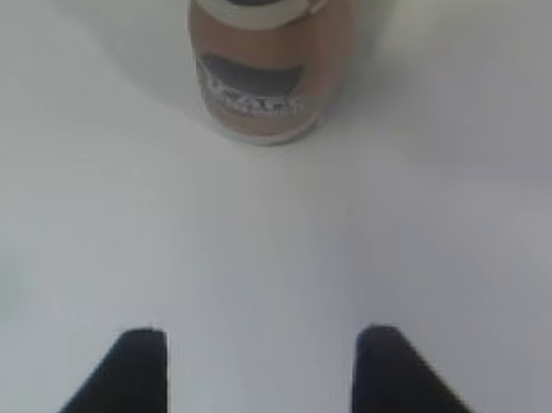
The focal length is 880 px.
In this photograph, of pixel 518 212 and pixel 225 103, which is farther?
pixel 518 212

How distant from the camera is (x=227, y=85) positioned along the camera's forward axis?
302 millimetres

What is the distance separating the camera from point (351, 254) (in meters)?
0.36

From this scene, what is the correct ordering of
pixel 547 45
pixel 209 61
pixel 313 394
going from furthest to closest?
pixel 547 45, pixel 313 394, pixel 209 61

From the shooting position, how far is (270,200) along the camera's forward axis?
36.3 centimetres

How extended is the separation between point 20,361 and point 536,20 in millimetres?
256

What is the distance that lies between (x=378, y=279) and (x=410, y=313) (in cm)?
1.8

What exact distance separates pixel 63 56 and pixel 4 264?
92mm

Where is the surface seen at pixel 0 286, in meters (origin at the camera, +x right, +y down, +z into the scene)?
(-0.111, 0.032, 0.355)

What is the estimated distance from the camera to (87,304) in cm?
35.4

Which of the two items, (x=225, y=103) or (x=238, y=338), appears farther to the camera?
(x=238, y=338)

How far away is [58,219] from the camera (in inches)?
14.20

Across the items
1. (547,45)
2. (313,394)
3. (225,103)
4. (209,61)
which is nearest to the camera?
(209,61)

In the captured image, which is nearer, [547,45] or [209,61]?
[209,61]

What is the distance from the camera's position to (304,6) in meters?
0.26

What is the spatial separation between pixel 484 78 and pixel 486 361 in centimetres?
11.7

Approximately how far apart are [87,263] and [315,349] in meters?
0.10

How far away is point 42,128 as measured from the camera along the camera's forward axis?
36.9cm

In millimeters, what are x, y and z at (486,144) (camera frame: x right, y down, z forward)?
(87, -26, 369)

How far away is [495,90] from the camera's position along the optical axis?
1.226 ft

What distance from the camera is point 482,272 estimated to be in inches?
14.09

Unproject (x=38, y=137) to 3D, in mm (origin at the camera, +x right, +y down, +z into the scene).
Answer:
(-100, -29, 368)

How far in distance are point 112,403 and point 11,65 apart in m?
0.31
